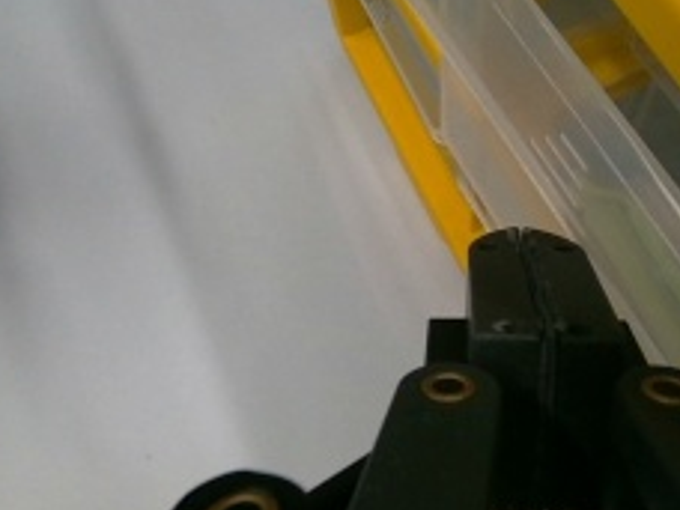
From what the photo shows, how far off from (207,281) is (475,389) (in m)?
0.252

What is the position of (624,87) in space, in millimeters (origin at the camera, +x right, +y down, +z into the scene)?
(84, -49, 179)

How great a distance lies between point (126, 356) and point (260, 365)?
0.196ft

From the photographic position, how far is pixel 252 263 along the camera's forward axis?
31.5cm

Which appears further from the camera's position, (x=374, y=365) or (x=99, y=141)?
(x=99, y=141)

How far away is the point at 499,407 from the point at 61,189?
316mm

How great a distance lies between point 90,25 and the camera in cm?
37.9

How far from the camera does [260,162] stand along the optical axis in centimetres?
33.4

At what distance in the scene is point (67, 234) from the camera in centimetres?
33.4

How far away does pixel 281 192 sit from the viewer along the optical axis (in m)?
0.326

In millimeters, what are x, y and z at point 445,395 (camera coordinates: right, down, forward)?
(13, 17, 77)

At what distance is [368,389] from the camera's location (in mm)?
285

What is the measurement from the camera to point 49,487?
29.1cm

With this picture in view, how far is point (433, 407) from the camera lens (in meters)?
0.072

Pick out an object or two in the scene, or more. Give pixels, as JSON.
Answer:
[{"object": "bottom-row clear drawer", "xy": [600, 213]}]

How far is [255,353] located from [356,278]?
0.055m

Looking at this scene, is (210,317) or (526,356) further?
(210,317)
